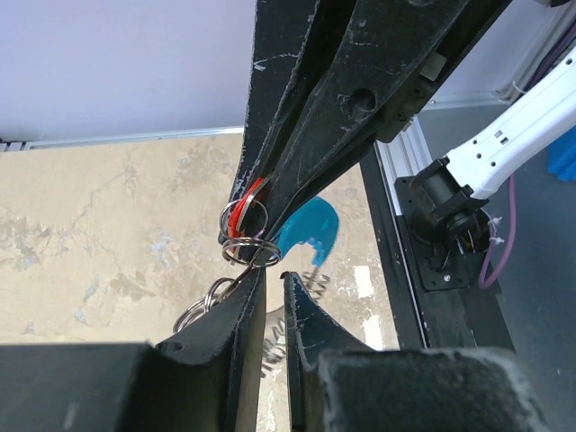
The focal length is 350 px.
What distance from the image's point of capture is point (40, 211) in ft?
1.94

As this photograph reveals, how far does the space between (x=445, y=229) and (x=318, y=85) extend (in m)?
0.41

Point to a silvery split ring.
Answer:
(250, 250)

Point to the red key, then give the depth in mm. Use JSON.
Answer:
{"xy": [245, 205], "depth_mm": 124}

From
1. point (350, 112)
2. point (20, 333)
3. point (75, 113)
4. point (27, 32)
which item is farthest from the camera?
point (75, 113)

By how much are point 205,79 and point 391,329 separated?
1.697 ft

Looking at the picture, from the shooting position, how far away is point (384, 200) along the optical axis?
59.7cm

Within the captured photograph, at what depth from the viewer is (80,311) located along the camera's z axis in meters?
0.51

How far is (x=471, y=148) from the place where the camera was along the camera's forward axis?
40.8cm

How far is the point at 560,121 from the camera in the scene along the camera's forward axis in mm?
345

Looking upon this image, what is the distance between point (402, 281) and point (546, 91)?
0.985 ft

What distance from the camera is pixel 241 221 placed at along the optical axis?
12.9 cm

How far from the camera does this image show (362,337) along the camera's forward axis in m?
0.08

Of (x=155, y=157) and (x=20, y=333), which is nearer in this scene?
(x=20, y=333)

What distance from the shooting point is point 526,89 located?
659 mm

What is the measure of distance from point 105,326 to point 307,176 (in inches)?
19.63

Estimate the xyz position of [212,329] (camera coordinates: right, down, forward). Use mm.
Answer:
(-20, 27, 84)

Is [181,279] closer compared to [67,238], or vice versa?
[181,279]

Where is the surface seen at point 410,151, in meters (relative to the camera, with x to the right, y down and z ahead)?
(0.214, -0.123, 0.639)
